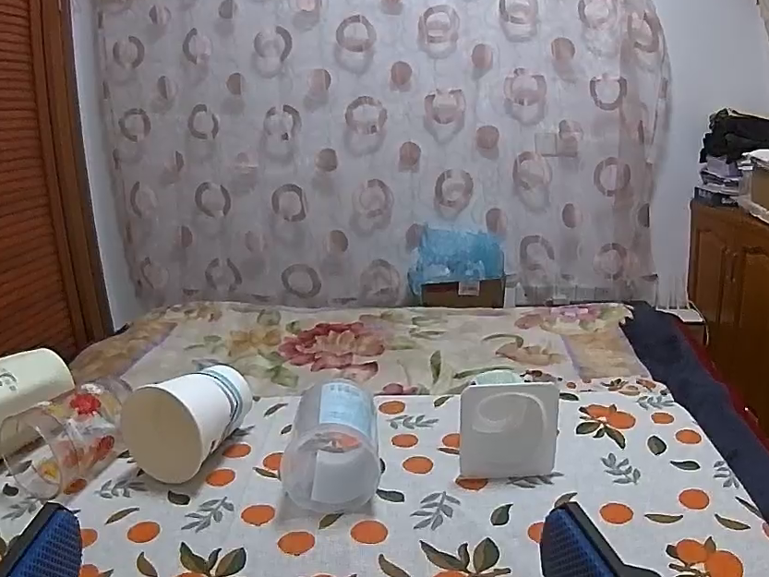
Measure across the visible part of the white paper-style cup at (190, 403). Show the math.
Actual size: about 9.7 cm
Opposite edges: (138, 463), (224, 365)
Apparent size = sqrt((224 - 138)^2 + (463 - 365)^2) = 130 px
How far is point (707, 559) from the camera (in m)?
0.239
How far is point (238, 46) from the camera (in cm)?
202.7
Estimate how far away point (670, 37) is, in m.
1.640
